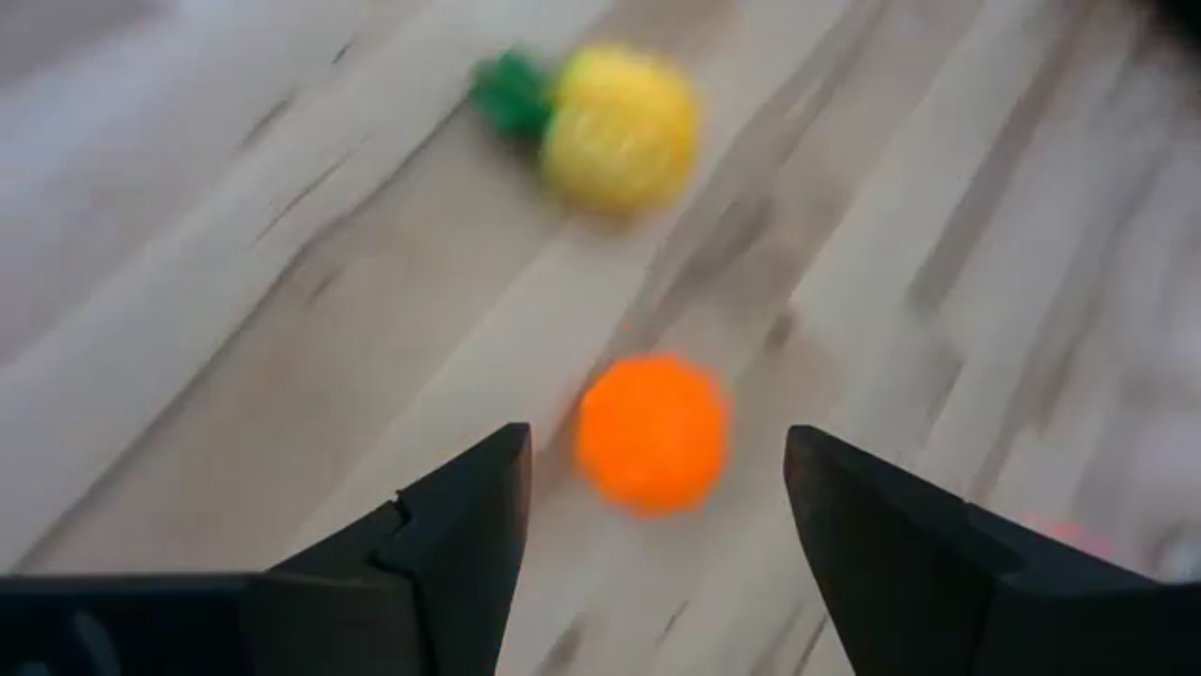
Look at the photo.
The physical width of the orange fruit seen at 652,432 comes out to 4.8 cm.
